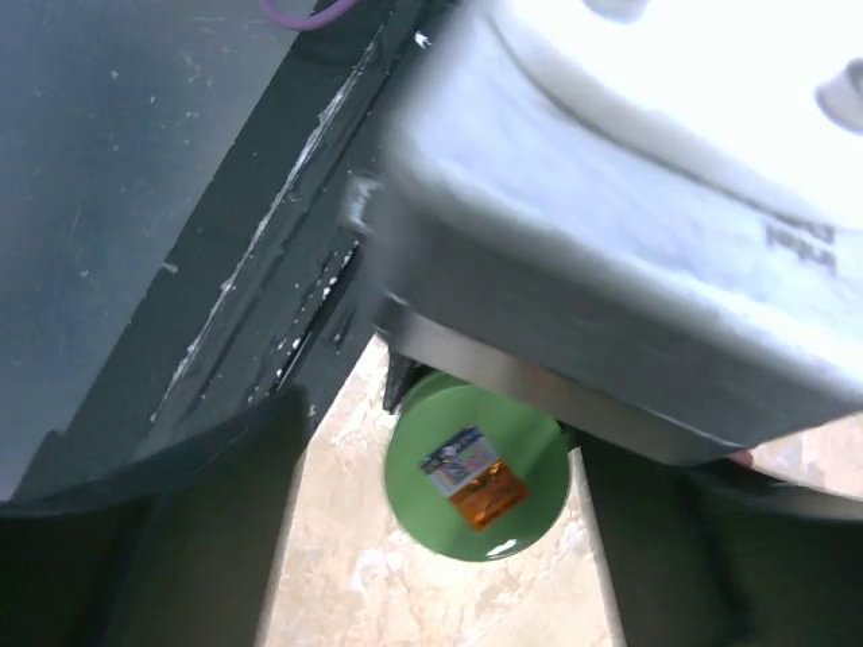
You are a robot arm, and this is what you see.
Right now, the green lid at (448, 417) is 13 mm from the gripper tips.
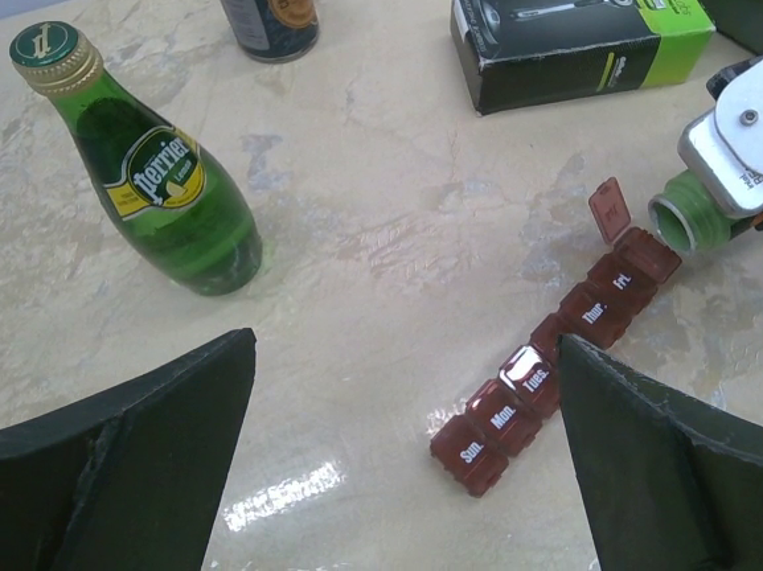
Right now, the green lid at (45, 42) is 183 mm from the gripper tips.
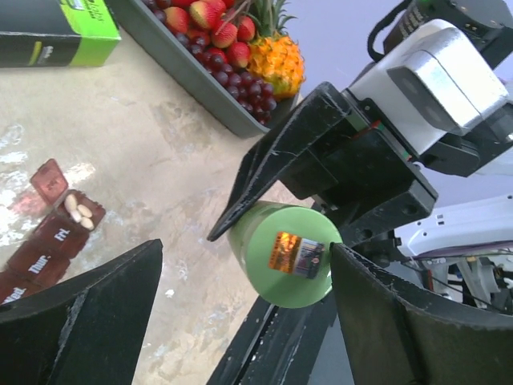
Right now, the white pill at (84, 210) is 215 mm from the gripper tips.
